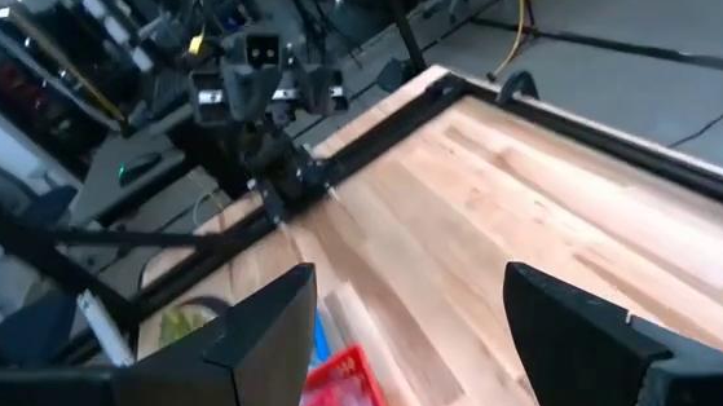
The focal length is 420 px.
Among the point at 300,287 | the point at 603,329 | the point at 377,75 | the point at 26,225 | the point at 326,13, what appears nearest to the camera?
the point at 603,329

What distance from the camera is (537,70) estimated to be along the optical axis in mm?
2327

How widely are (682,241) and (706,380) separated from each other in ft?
1.472

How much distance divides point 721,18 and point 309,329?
263.7 centimetres

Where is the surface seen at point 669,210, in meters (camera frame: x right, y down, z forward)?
(0.327, 0.008, 0.430)

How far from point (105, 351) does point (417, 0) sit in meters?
3.343

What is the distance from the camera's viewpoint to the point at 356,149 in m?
0.807

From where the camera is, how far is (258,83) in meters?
0.429

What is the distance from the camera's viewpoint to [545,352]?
83mm

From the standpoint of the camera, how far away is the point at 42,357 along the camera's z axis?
797mm

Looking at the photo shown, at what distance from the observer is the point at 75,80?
9.605ft

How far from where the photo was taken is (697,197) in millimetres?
424

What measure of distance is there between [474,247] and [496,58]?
2.414m

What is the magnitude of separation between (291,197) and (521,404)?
20.00 inches

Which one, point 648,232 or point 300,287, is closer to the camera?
point 300,287

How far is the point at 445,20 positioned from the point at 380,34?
538 millimetres

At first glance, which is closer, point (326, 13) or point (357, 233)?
point (357, 233)

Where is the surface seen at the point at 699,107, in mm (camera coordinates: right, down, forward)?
(1336, -377, 1600)

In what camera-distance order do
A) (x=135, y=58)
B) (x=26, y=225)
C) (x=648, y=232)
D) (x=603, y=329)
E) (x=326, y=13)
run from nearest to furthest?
(x=603, y=329) → (x=648, y=232) → (x=26, y=225) → (x=135, y=58) → (x=326, y=13)

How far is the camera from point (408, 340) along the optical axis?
47.0 cm

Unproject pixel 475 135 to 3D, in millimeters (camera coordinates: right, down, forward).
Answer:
(188, -112, 686)

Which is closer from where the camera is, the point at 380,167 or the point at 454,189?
the point at 454,189

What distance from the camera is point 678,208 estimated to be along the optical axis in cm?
42.7
